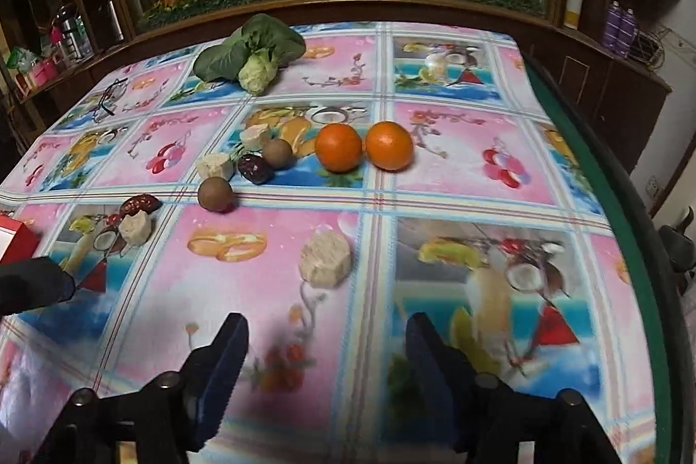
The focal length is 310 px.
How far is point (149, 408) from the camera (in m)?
0.062
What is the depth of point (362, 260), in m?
0.161
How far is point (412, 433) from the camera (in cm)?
10.6
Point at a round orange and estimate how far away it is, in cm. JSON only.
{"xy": [339, 145], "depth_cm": 18.8}
